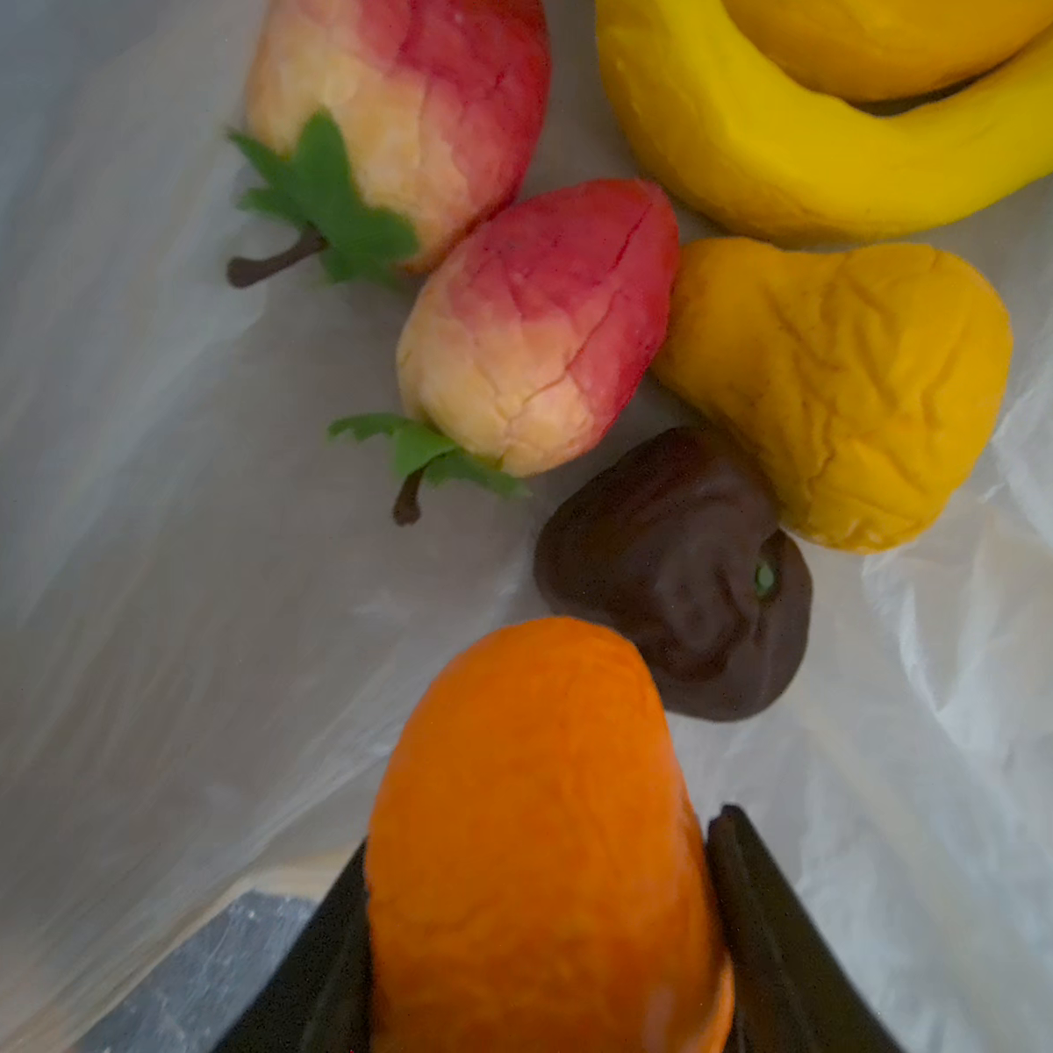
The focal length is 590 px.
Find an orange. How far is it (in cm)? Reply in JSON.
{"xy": [547, 937], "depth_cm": 6.1}
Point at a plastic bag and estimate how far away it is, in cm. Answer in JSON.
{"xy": [85, 626], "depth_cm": 14.0}
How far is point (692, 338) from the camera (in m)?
0.134
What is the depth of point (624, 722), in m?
0.077
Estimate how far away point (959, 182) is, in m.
0.142
